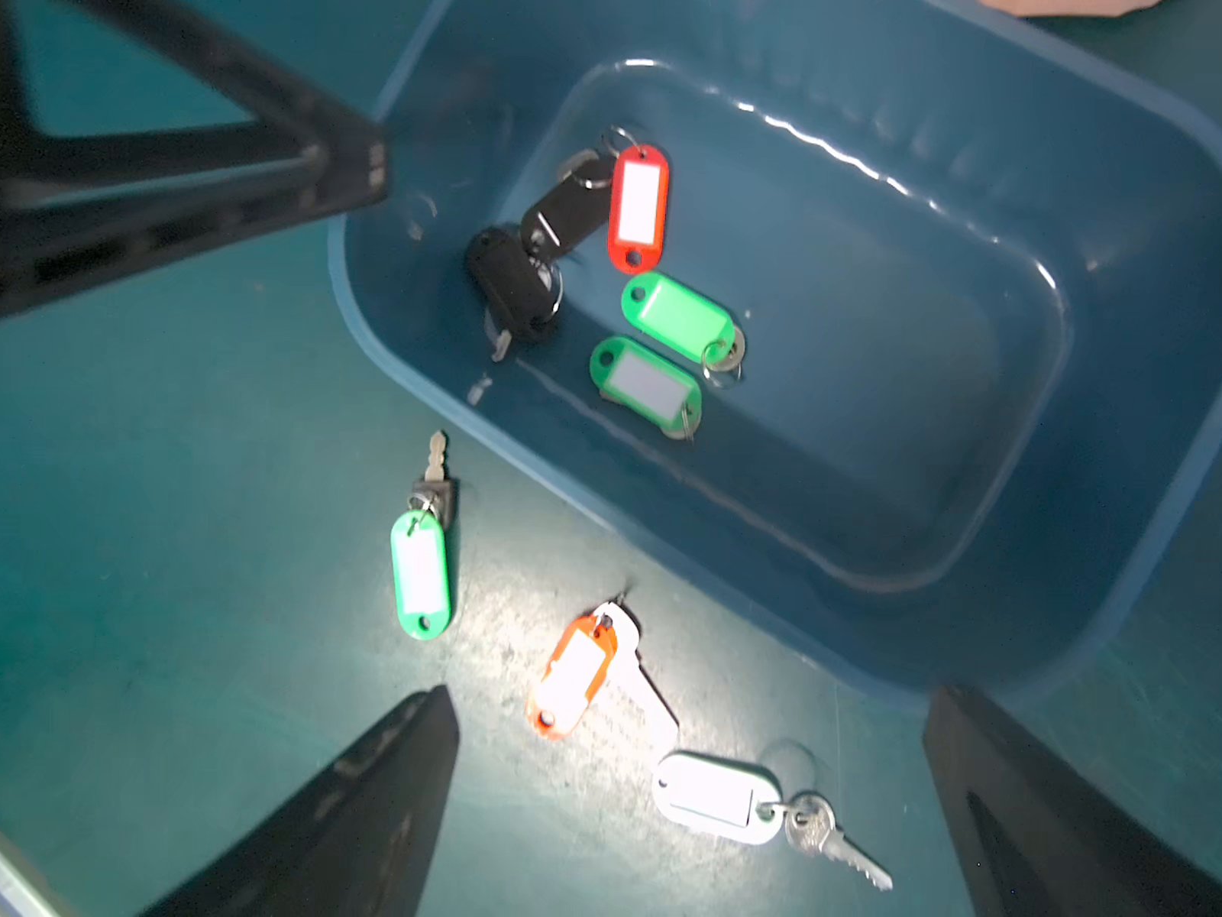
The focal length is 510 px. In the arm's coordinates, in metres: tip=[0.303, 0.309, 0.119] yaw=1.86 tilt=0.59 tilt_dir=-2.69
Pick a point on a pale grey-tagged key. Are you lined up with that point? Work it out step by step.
Pale grey-tagged key: at (811, 829)
Where the gripper would land: (720, 619)
Error right in the image ≈ 0.034 m
Error up in the image ≈ -0.071 m
Image right, in the arm's axes = (cos(yaw), sin(yaw)) = (cos(1.86), sin(1.86)) = (-0.285, 0.958)
Image up, in the arm's axes = (-sin(yaw), cos(yaw)) = (-0.958, -0.285)
Move = error right · image right + error up · image up = 0.034 · (-0.285, 0.958) + (-0.071) · (-0.958, -0.285) = (0.058, 0.053) m
Target = tip + move = (0.303, 0.309) + (0.058, 0.053) = (0.361, 0.362) m
Length of the move = √(0.058² + 0.053²) = 0.079 m
Lined up (within 0.02 m)? 0.079 ≥ 0.02, so no
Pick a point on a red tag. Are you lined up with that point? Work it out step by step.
Red tag: at (643, 170)
Where the gripper would land: (720, 619)
Error right in the image ≈ -0.029 m
Error up in the image ≈ 0.164 m
Image right, in the arm's axes = (cos(yaw), sin(yaw)) = (cos(1.86), sin(1.86)) = (-0.285, 0.958)
Image up, in the arm's axes = (-sin(yaw), cos(yaw)) = (-0.958, -0.285)
Move = error right · image right + error up · image up = -0.029 · (-0.285, 0.958) + 0.164 · (-0.958, -0.285) = (-0.149, -0.075) m
Target = tip + move = (0.303, 0.309) + (-0.149, -0.075) = (0.154, 0.234) m
Length of the move = √((-0.149)² + (-0.075)²) = 0.167 m
Lined up (within 0.02 m)? 0.167 ≥ 0.02, so no
